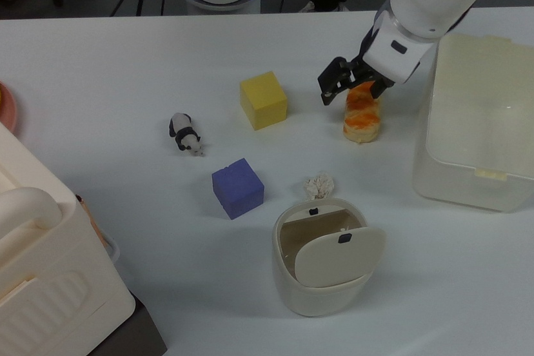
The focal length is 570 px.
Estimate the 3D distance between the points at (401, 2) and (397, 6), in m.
0.007
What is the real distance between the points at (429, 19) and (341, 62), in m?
0.151
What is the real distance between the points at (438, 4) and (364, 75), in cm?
18.5
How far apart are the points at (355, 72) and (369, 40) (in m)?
0.054
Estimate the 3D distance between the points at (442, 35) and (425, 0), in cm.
7.2
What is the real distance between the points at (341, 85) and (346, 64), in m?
0.045
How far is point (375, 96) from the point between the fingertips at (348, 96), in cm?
4.7
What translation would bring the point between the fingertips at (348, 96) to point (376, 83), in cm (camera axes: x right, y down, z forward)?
4.5, -2.1, -0.1
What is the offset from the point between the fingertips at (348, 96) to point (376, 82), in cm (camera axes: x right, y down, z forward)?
4.5, -2.2, -0.1
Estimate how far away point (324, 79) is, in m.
0.866
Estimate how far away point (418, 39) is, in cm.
73.6
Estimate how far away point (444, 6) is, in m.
0.680
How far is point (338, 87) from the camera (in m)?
0.872
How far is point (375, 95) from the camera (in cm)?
94.9
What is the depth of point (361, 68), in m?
0.833
